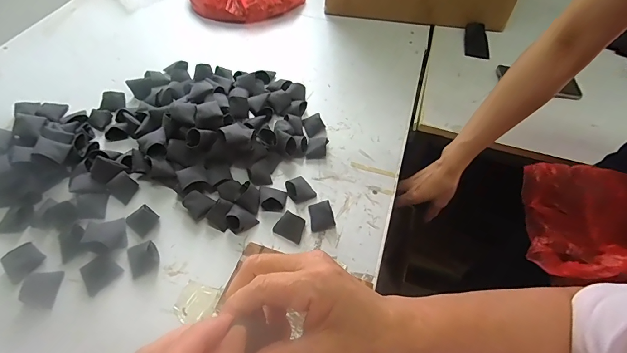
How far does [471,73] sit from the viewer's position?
78.4cm

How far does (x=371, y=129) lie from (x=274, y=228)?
0.270m

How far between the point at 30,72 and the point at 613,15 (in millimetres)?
955

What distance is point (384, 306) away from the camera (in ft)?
0.765

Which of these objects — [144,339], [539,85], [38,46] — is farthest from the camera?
[38,46]

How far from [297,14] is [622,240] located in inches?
31.41

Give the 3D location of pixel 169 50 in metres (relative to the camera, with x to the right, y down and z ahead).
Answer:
(-0.324, -0.284, 0.810)

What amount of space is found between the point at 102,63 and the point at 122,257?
0.489 meters

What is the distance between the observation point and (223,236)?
1.678 feet

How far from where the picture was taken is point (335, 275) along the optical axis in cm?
21.4

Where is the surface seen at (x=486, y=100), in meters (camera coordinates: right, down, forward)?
(0.258, -0.114, 0.535)

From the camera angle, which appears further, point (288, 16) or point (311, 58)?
point (288, 16)

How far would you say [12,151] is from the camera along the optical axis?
0.541m

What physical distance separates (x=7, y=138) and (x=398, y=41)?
2.576ft

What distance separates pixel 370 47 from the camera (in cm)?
84.0

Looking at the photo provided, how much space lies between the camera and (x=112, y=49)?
2.615ft

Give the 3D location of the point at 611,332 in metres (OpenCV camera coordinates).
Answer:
(0.207, 0.108, 0.250)

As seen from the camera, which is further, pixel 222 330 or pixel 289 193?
pixel 289 193

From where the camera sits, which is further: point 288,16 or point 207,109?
point 288,16

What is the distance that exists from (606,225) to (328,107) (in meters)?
0.474

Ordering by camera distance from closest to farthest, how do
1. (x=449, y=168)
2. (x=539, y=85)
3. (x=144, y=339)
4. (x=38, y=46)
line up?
1. (x=144, y=339)
2. (x=539, y=85)
3. (x=449, y=168)
4. (x=38, y=46)

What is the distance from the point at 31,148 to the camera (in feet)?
1.765

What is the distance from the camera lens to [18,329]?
42.3 centimetres
